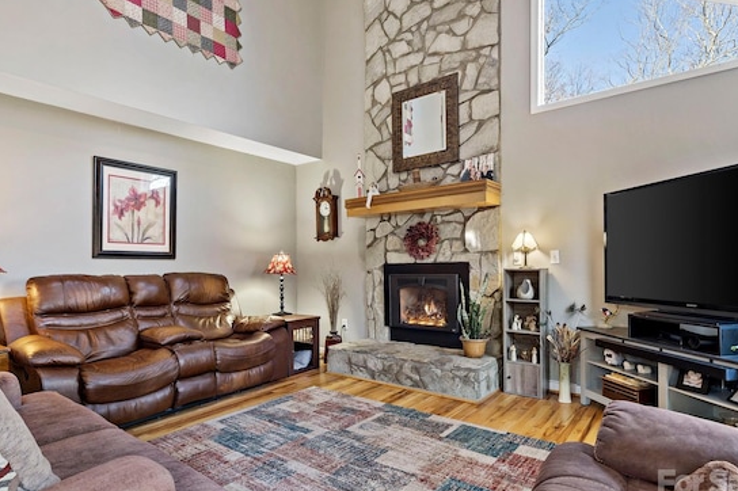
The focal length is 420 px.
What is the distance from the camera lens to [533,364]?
351cm

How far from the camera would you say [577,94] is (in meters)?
3.65

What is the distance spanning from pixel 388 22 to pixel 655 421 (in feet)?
15.2

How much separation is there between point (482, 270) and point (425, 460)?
6.69 ft

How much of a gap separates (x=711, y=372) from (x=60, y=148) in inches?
191

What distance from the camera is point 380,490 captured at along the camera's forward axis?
2047 millimetres

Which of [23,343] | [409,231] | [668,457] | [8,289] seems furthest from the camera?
[409,231]

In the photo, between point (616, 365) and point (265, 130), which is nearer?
point (616, 365)

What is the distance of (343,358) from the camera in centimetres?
418

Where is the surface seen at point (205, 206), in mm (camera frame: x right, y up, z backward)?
(-1766, 413, -4586)

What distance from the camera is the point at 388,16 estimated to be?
482 centimetres

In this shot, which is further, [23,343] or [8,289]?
[8,289]

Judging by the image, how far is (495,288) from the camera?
3910 millimetres

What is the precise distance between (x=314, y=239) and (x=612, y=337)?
11.4 ft

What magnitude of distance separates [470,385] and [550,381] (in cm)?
78

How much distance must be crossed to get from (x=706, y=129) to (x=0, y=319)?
517 centimetres

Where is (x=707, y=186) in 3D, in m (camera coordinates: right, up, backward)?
(2.04, 0.35, -2.60)

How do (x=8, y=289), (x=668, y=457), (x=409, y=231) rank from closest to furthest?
(x=668, y=457)
(x=8, y=289)
(x=409, y=231)

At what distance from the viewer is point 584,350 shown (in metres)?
3.25

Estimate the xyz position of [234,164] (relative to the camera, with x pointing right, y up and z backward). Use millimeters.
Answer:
(-1546, 919, -4884)

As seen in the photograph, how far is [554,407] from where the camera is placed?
128 inches

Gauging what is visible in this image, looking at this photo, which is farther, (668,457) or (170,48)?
(170,48)

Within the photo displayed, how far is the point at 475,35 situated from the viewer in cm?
413
